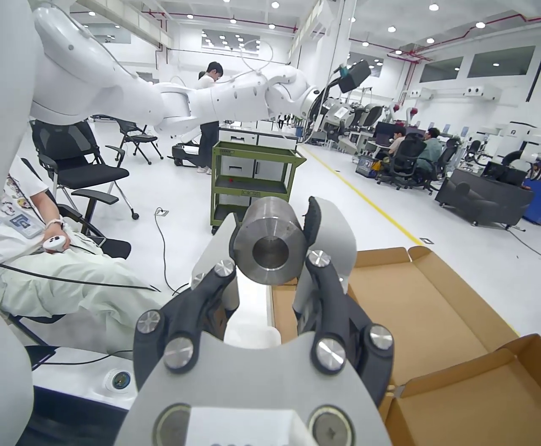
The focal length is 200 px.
From the camera's point of view, is the spot at (243, 327) more than 890 mm away? Answer: No.
Tell me how far into the scene the seated person at (50, 262) sits, measured from the camera. Use a full sentence. Answer: The picture puts the seated person at (50, 262) at a depth of 579 mm.
Tell me how far it is between the spot at (243, 327) and the spot at (374, 254). Use a full sentence. Answer: In the real scene, the spot at (243, 327) and the spot at (374, 254) are separated by 427 mm, point to point.
What depth would a depth sensor at the camera report for the spot at (88, 113)? Use a full sentence. Answer: The camera is separated from the spot at (88, 113) by 323 mm.
